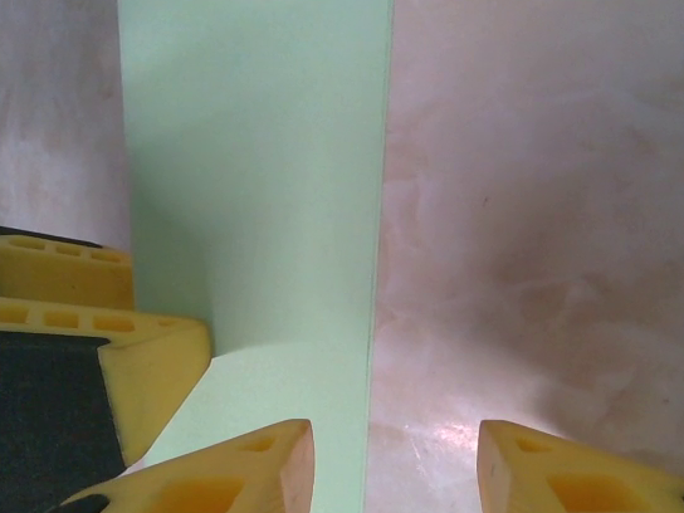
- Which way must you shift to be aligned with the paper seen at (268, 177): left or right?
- Left.
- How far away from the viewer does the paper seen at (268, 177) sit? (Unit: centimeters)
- Roughly 14.4 centimetres.
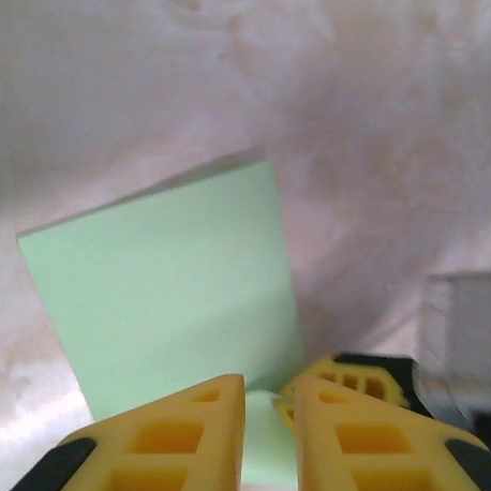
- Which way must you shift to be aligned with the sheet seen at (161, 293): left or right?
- Left.
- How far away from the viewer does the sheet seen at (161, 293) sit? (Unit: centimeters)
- Roughly 16.2 centimetres.
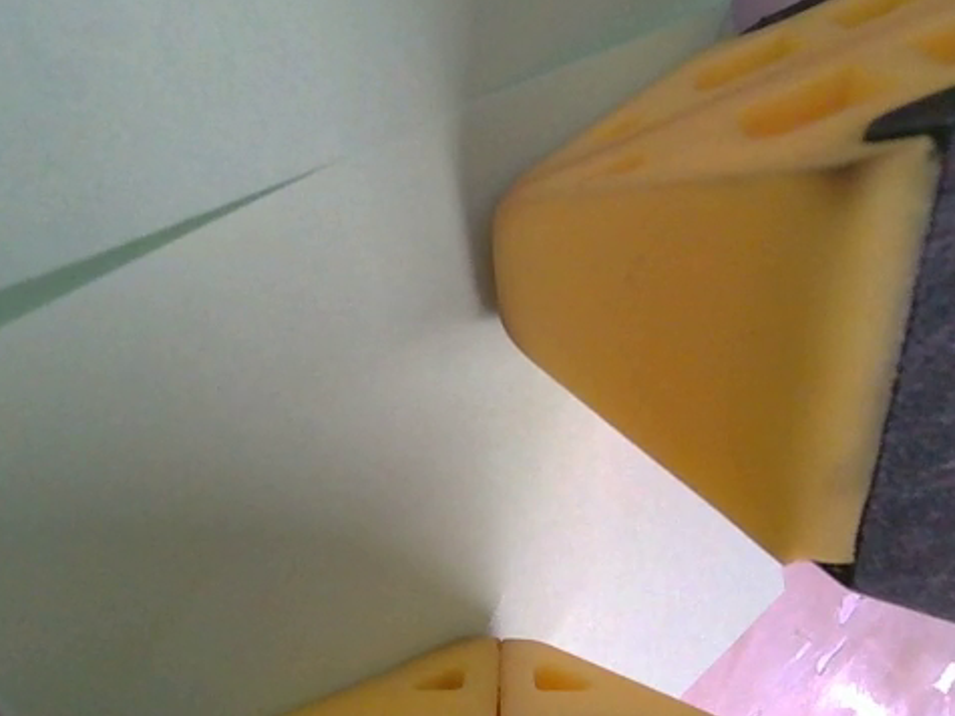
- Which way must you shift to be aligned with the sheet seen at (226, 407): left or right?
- Left.
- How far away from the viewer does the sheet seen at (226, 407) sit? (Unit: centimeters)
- Roughly 6.5 centimetres.
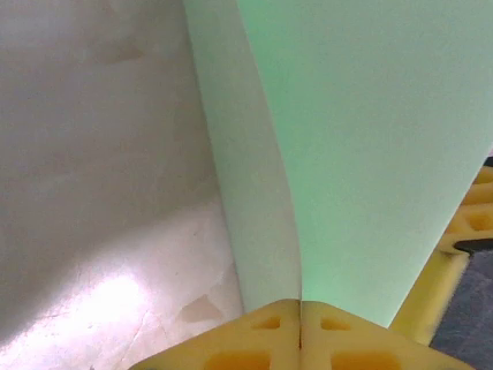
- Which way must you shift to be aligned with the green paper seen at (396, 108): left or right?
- Right.
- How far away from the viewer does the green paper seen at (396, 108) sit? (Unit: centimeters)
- Roughly 9.9 centimetres.
